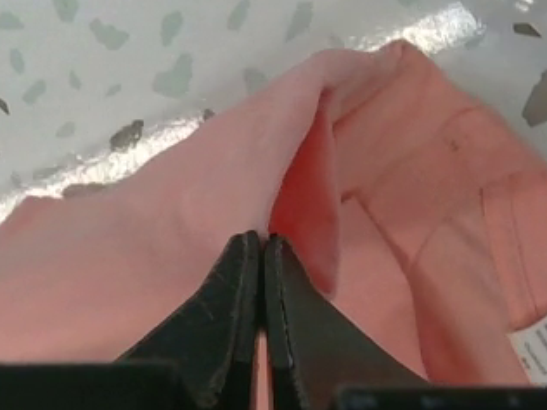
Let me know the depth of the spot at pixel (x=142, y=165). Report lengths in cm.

30.1 cm

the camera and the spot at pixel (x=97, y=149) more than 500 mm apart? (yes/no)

no

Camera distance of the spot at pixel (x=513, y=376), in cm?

27.1 cm

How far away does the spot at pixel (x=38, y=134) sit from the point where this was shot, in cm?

31.2 cm

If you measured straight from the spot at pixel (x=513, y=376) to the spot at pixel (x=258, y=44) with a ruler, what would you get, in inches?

6.6 in

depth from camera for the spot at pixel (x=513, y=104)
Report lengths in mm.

259 mm

